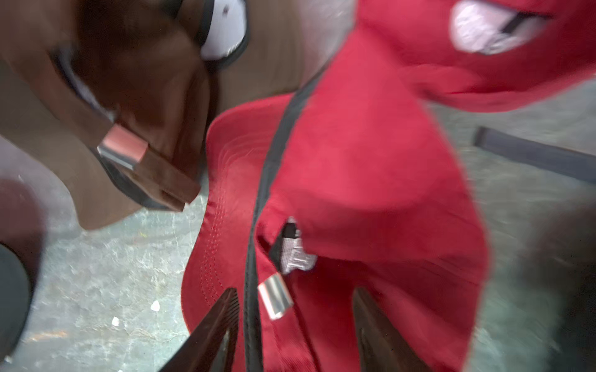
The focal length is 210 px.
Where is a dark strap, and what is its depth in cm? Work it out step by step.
Position in the image: (522, 154)
Endpoints: (534, 165), (540, 143)
Apparent size = sqrt((540 - 534)^2 + (165 - 143)^2) = 23 px
Physical size: about 1.8 cm
Depth = focal length * physical size / apparent size = 210 * 1.8 / 23 = 16.4 cm
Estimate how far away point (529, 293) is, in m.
0.152
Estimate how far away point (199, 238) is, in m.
0.205
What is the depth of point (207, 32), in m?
0.278
